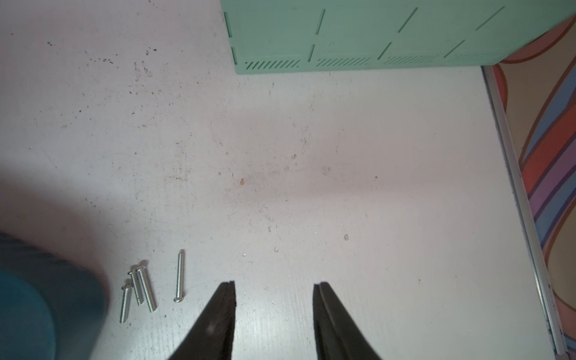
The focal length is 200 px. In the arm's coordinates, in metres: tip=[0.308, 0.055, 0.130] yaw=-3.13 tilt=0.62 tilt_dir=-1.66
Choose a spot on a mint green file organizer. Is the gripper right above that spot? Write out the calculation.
Mint green file organizer: at (295, 35)
Where the gripper would land: (271, 249)
Offset right in the picture ~ 0.017 m
Offset up in the picture ~ 0.191 m
Picture right, in the arm's axes = (cos(yaw), sin(yaw)) = (cos(-3.13), sin(-3.13)) = (-1.000, -0.012)
Picture up, in the arm's axes = (-sin(yaw), cos(yaw)) = (0.012, -1.000)
Move = offset right * picture right + offset up * picture up = 0.017 * (-1.000, -0.012) + 0.191 * (0.012, -1.000) = (-0.015, -0.191) m
New position = tip + move = (0.308, 0.055) + (-0.015, -0.191) = (0.293, -0.136) m
Length of the move = sqrt((-0.015)**2 + (-0.191)**2) = 0.192 m
Lined up (within 0.02 m)? 0.192 >= 0.02, so no
